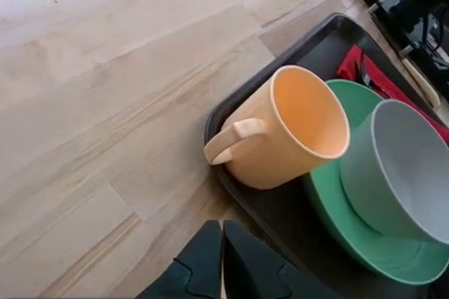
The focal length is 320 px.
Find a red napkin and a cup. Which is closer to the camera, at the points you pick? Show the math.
Red napkin: at (349, 69), depth: about 48.8 cm
Cup: at (285, 133), depth: about 24.5 cm
Compare the depths: 24.5 < 48.8
Closer to the camera: cup
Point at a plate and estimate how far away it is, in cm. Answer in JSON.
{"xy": [406, 259], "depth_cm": 37.0}
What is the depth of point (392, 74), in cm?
55.3
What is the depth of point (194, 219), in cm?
28.0
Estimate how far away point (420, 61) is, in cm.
64.5
